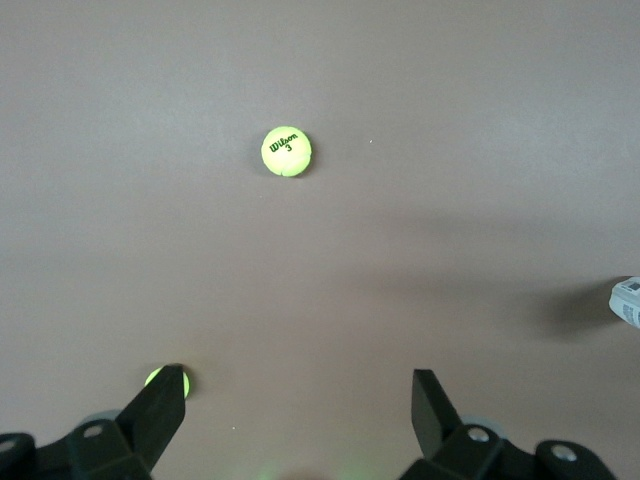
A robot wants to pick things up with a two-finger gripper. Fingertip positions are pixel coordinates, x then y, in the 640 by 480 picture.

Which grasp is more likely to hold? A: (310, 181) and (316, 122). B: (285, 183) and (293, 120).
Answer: B

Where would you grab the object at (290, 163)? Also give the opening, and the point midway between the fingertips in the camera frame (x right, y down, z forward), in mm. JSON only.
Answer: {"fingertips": [[276, 181], [298, 122]], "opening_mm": 87, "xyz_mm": [-50, -130, 545]}

